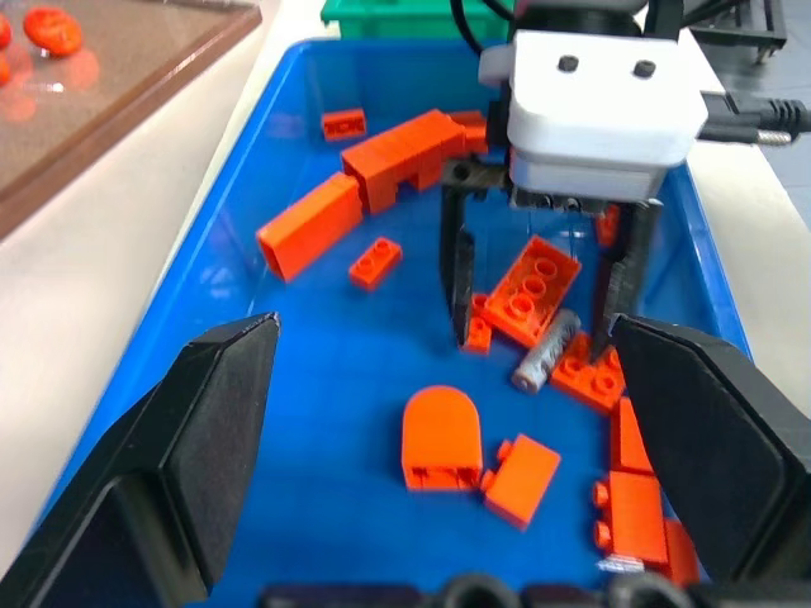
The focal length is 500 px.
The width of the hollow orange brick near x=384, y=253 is 1.6 centimetres.
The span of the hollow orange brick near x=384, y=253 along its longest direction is 3.1 centimetres.
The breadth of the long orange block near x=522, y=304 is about 2.8 centimetres.
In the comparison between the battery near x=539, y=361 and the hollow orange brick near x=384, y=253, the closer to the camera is the battery.
